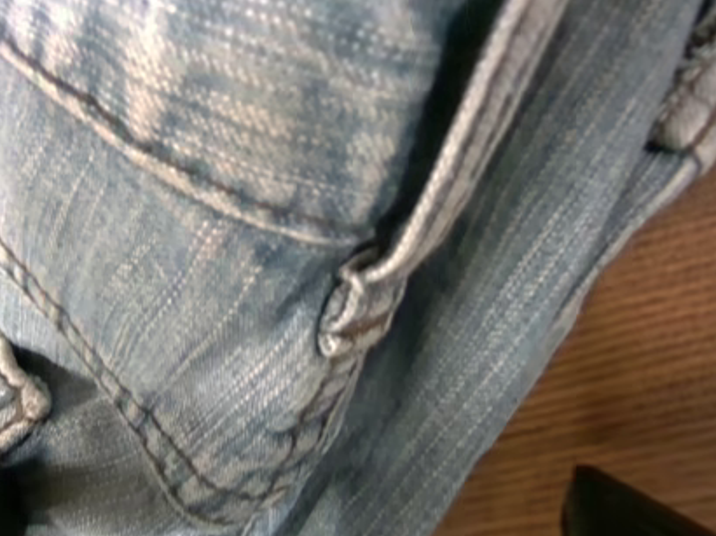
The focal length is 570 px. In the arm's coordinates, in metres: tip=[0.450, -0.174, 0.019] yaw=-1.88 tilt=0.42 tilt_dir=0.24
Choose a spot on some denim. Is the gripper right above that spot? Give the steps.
Denim: at (147, 257)
Where the gripper would land: (291, 495)
Gap right in the image ~ -0.018 m
Gap up in the image ~ 0.040 m
Image right, in the arm's axes = (cos(yaw), sin(yaw)) = (cos(-1.88), sin(-1.88)) = (-0.304, -0.953)
Image up, in the arm's axes = (-sin(yaw), cos(yaw)) = (0.953, -0.304)
Move = gap right * image right + gap up * image up = -0.018 * (-0.304, -0.953) + 0.040 * (0.953, -0.304) = (0.044, 0.005) m
Goal = tip + move = (0.450, -0.174) + (0.044, 0.005) = (0.494, -0.169) m
Distance to move = sqrt(0.044**2 + 0.005**2) = 0.044 m
Lined up (within 0.02 m)? 0.044 >= 0.02, so no
